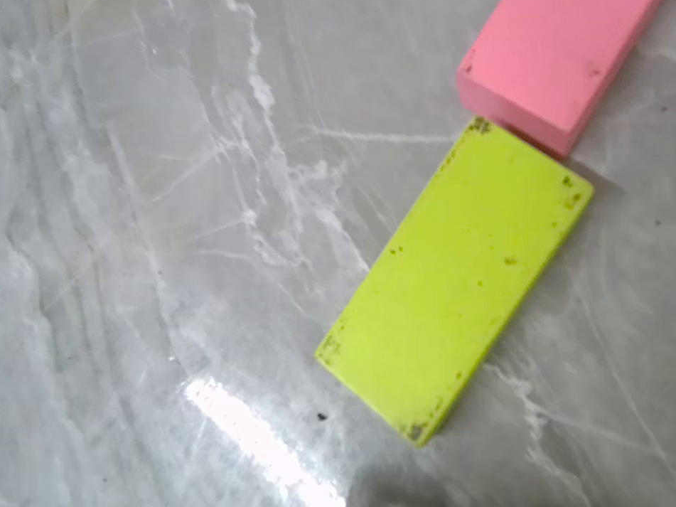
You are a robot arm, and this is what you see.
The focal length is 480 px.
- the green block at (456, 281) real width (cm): 3
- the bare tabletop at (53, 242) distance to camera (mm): 141
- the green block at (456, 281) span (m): 0.06
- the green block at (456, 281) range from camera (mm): 100
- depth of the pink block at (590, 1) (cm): 10
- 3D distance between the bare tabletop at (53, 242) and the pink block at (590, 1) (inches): 6
